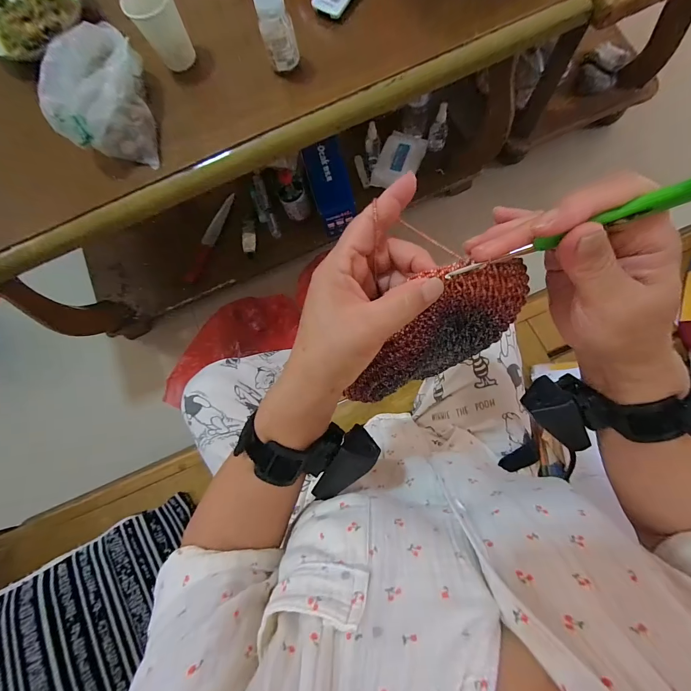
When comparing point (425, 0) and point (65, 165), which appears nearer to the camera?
point (425, 0)

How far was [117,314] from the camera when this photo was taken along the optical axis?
0.852 metres

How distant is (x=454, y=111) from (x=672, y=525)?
2.909 ft

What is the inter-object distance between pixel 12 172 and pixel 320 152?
69.9 cm

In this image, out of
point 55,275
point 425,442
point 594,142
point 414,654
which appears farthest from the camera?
point 55,275

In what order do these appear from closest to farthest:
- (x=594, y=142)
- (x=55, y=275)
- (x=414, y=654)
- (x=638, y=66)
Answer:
(x=414, y=654), (x=638, y=66), (x=594, y=142), (x=55, y=275)

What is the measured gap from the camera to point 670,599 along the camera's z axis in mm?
163

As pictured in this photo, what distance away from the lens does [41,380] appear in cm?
94.3

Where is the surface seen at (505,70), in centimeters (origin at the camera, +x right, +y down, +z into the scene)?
(34.9, -60.1, 69.2)

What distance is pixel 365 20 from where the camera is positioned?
0.496 metres

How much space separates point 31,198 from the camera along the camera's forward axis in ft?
2.434

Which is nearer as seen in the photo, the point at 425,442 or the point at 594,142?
the point at 425,442

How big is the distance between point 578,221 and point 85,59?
65.9 cm

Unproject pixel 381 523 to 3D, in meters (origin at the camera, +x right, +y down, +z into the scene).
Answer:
(0.026, 0.128, 0.228)

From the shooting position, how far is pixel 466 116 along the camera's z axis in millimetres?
770

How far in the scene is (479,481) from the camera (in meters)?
0.286

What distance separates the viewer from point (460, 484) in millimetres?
283

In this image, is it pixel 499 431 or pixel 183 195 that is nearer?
pixel 499 431

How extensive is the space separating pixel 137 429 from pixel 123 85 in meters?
1.248

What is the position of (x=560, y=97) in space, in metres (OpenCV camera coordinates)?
(0.522, -0.603, 0.769)

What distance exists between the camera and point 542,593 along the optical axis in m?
0.176

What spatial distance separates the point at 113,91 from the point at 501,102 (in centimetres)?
77.2

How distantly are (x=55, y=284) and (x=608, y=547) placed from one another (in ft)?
4.541
